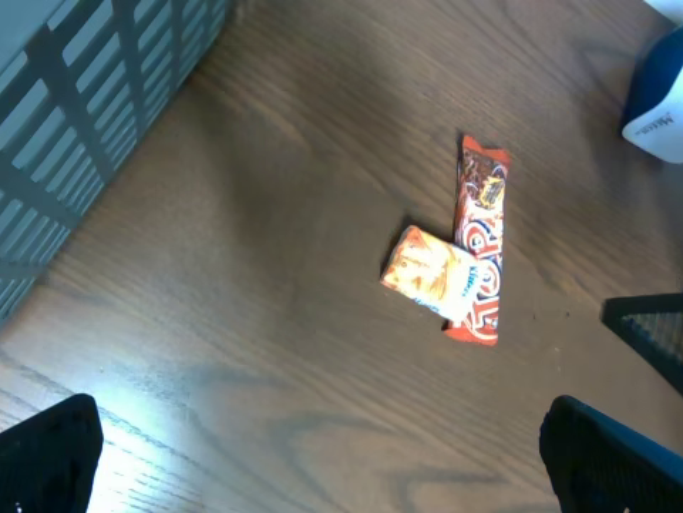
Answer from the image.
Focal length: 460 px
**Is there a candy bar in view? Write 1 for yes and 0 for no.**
1

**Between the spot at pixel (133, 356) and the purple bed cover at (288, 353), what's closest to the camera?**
Not in frame.

